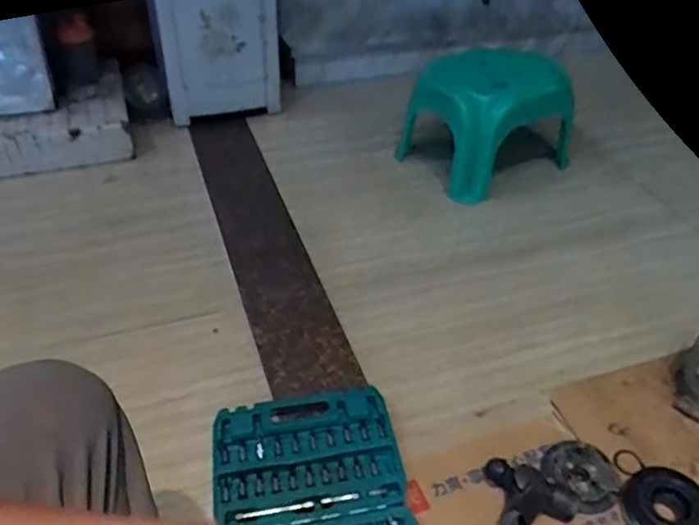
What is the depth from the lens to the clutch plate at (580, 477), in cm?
88.7
